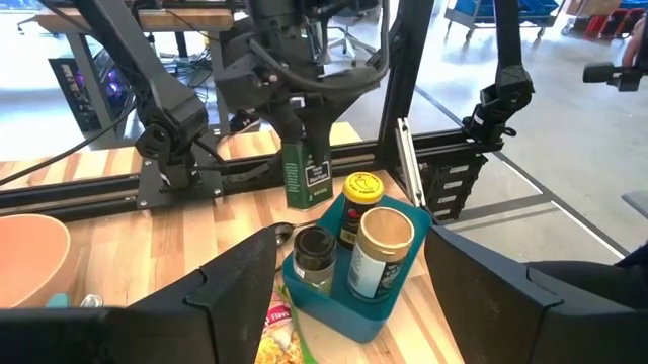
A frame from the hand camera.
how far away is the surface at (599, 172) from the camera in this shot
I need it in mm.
2111 millimetres
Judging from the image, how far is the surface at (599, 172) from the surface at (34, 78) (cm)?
428.6 centimetres
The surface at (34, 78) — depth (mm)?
2663 millimetres
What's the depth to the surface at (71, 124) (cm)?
216.7 centimetres
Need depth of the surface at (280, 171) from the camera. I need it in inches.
21.9 inches
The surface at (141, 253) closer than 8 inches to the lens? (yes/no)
No
